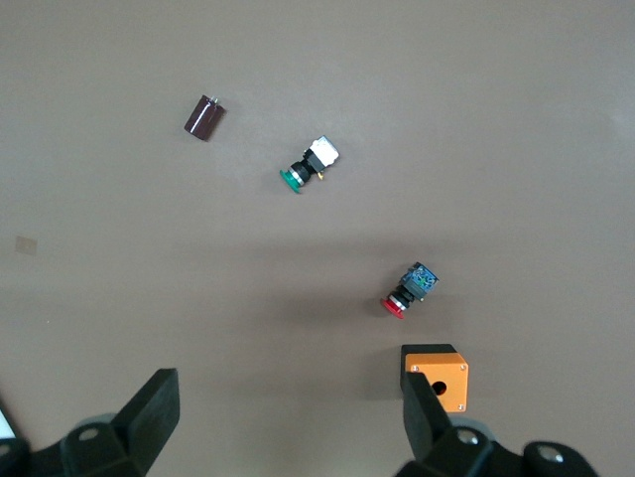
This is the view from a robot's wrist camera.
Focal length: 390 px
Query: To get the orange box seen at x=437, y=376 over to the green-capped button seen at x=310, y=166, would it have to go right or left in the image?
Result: left
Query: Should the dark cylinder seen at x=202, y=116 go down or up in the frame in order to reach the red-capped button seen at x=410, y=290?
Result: down
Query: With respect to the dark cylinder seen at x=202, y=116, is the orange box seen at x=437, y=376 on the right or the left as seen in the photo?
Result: right
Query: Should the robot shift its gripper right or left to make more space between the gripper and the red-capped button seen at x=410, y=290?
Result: left
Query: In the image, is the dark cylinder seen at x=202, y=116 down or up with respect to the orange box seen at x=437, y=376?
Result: up
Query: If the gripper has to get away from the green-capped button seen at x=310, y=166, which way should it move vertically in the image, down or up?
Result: down
